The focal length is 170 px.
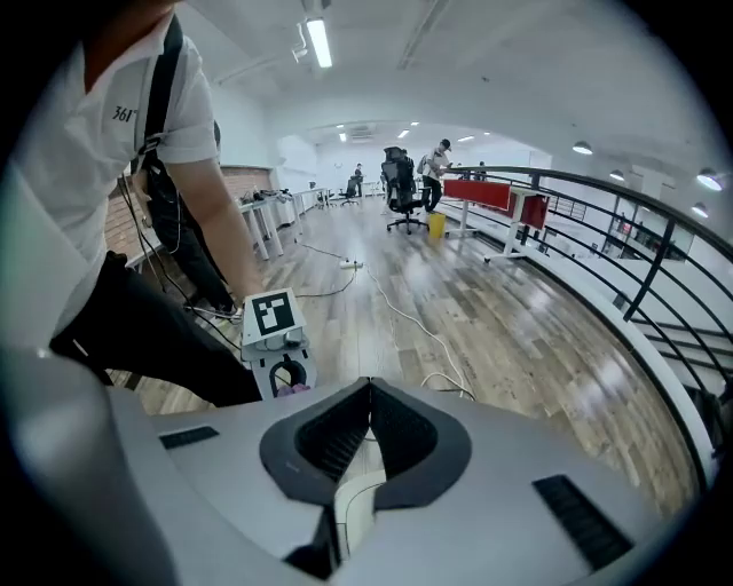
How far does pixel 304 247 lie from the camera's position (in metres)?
2.345

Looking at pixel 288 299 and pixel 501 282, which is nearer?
pixel 288 299

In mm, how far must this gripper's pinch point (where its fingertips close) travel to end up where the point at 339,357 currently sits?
814

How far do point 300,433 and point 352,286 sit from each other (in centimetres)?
135.3

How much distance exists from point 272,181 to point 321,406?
463.3 centimetres

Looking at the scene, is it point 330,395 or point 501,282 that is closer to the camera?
point 330,395

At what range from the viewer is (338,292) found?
1.343 meters

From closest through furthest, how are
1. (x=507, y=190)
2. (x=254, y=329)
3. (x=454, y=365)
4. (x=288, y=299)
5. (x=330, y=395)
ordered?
(x=330, y=395) < (x=254, y=329) < (x=288, y=299) < (x=454, y=365) < (x=507, y=190)

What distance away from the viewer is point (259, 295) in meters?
0.208

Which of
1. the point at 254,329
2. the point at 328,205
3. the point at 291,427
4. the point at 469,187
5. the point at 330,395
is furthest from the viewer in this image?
the point at 328,205

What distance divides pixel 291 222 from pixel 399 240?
3151 millimetres

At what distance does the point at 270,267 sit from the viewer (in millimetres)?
1909

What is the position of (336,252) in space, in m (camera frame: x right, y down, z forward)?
(-0.414, -0.520, 2.041)

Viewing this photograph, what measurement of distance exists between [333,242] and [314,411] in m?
2.495

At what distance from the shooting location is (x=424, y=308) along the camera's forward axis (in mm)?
1109

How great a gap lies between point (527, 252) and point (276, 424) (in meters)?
2.419

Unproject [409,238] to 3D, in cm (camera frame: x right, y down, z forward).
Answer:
(53.1, -76.8, 225.2)

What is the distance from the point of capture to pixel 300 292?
139.1 centimetres

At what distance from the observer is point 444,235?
2.301 m

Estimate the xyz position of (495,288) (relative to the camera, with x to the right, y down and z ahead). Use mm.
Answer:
(993, -49, 1199)

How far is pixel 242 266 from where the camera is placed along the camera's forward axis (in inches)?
10.58

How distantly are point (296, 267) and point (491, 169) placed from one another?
294.6 cm

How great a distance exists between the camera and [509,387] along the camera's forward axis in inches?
23.83

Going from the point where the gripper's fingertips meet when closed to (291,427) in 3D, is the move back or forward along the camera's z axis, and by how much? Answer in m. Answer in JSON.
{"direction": "back", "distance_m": 0.053}

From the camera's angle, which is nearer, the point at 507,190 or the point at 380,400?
the point at 380,400

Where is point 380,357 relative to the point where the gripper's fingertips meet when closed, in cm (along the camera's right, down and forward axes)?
(6.0, 26.2, 73.2)

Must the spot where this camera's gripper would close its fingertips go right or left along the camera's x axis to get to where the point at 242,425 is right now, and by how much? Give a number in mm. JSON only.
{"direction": "left", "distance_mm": 44}
